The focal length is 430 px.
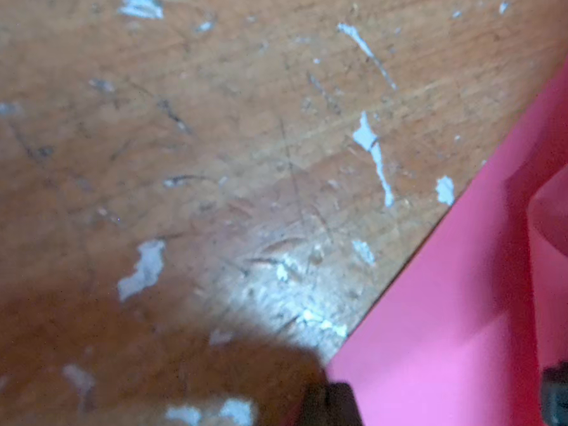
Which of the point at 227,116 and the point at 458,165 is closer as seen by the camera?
the point at 227,116

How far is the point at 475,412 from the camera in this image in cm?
12.2

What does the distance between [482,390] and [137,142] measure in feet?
0.364

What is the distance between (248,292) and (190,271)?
0.013 metres

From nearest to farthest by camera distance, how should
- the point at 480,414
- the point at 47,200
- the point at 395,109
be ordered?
1. the point at 47,200
2. the point at 395,109
3. the point at 480,414

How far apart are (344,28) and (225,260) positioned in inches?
2.04

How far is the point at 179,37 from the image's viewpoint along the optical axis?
0.248 feet

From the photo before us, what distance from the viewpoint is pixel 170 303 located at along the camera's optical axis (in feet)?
0.276

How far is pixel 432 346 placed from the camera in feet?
0.366

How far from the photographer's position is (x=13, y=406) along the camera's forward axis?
0.077 meters

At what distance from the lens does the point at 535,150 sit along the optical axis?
117mm

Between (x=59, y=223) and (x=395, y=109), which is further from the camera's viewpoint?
(x=395, y=109)

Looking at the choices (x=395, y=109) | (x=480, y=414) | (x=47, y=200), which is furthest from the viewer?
(x=480, y=414)

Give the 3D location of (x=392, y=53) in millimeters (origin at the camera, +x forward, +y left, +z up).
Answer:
(93, -25, 35)

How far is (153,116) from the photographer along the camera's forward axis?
77 mm

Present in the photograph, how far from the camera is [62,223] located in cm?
7.5

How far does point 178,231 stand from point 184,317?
0.016m

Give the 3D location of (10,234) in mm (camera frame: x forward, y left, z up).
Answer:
(72, 43, -3)

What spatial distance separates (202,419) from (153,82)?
0.203ft

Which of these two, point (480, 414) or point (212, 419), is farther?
point (480, 414)

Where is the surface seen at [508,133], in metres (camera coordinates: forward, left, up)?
(0.112, -0.063, 0.021)

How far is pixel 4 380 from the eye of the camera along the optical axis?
76mm
